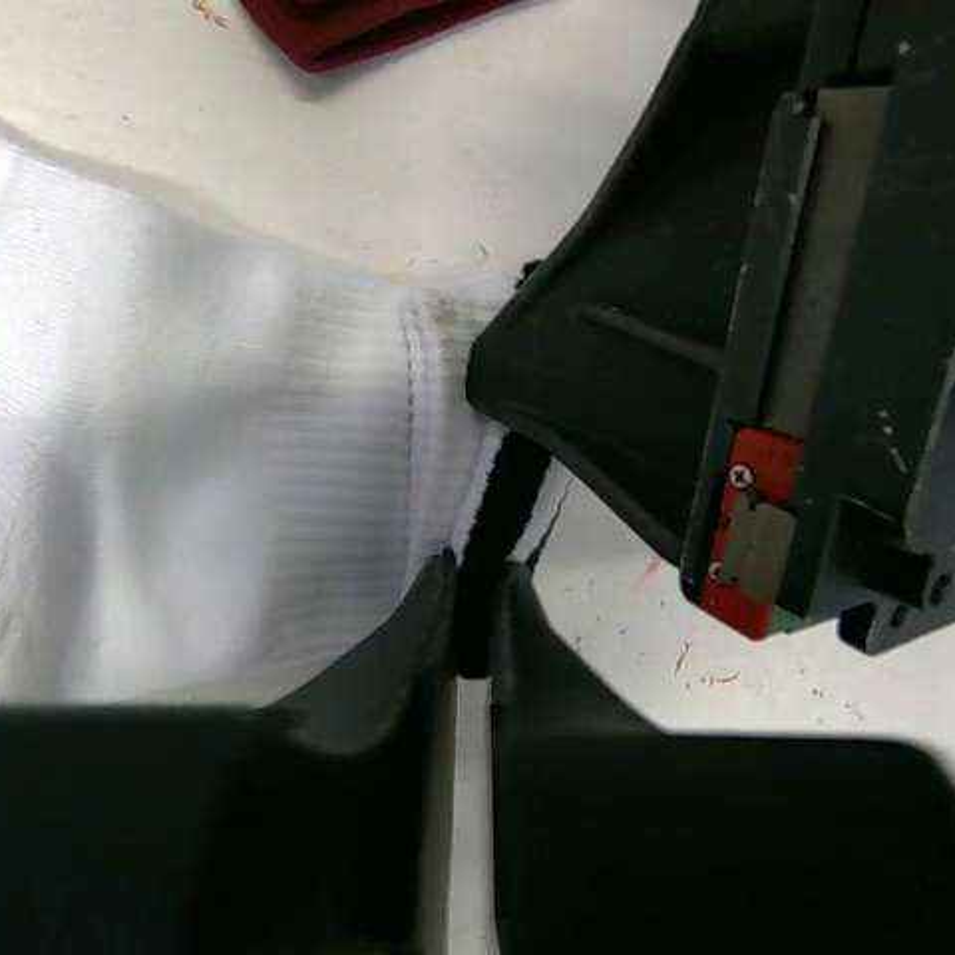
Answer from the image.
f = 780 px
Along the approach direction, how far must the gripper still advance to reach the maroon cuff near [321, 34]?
Around 6.1 cm to go.
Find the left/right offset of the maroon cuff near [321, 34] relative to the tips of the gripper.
2.8 cm to the left, roughly.
